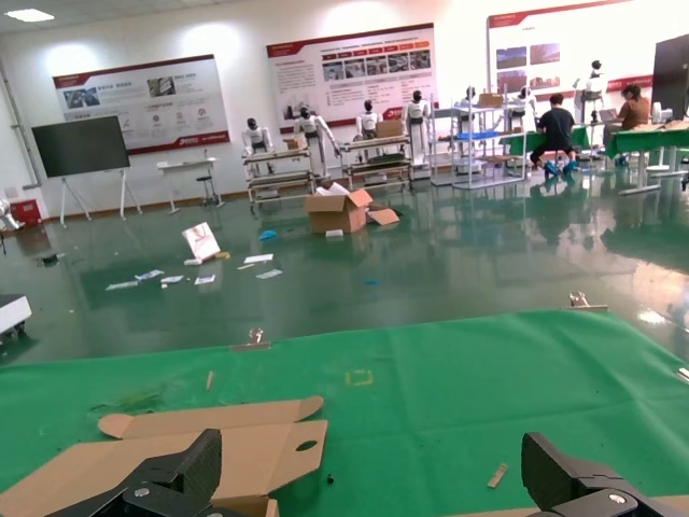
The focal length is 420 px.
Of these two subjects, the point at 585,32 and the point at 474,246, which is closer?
the point at 474,246

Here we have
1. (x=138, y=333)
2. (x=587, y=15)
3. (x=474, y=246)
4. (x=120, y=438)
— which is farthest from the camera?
(x=587, y=15)

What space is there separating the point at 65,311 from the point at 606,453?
153.14 inches

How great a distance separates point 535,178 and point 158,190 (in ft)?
18.571

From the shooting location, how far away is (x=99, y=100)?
19.261 feet

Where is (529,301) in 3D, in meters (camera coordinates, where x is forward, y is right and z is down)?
(2.697, 1.169, 0.256)

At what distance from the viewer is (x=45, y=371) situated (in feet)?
2.508

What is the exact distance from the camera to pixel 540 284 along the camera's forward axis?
9.496 ft

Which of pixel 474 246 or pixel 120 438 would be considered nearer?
pixel 120 438

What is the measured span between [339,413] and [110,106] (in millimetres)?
6730

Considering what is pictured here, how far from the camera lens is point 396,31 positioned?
595.1 cm

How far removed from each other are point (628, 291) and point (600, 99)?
427.6 centimetres

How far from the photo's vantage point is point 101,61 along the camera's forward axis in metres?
5.746

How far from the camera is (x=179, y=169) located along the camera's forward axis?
6347 millimetres

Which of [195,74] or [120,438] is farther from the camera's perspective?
[195,74]

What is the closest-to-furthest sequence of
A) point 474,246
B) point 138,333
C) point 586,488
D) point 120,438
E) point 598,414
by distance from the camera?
point 586,488 → point 598,414 → point 120,438 → point 138,333 → point 474,246

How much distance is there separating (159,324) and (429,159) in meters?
4.864

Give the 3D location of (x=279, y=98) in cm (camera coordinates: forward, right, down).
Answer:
(610.7, -98.0, -236.0)

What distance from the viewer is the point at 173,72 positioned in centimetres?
583.1

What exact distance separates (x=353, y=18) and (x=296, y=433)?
6.461 metres

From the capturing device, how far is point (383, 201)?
5803mm

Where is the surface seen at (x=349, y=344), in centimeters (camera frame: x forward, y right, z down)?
(73.2, 0.4, 14.4)

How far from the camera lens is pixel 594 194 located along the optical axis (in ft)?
16.432
